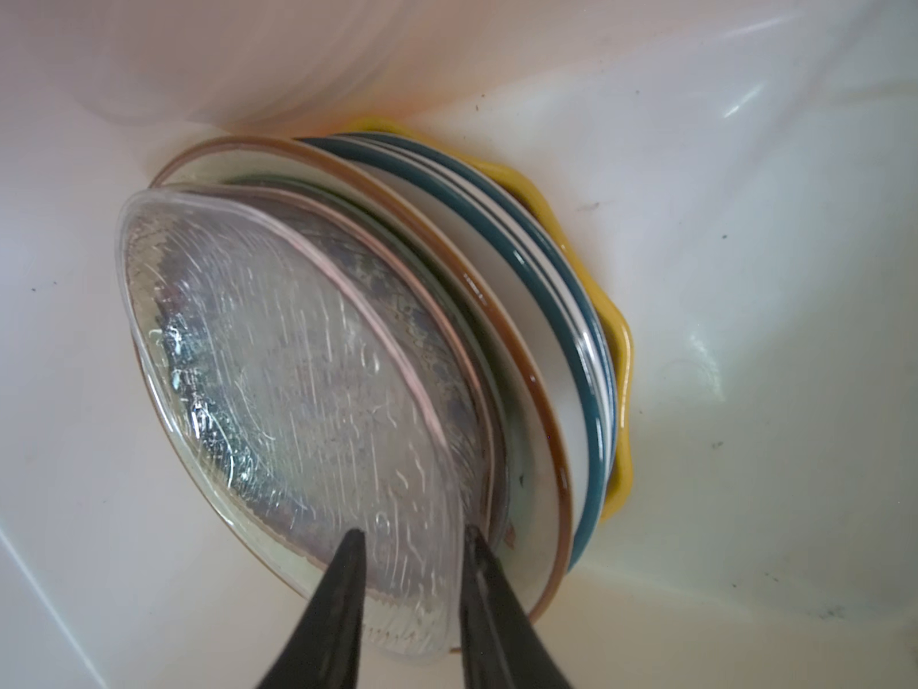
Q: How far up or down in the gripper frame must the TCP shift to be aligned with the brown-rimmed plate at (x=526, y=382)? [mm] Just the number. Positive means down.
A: -39
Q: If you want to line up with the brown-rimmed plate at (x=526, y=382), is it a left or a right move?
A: right
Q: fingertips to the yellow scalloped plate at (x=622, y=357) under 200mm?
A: Yes.
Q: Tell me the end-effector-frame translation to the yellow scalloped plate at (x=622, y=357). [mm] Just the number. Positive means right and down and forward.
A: [63, -30, 34]
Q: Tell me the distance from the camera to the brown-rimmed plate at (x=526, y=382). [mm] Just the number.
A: 86
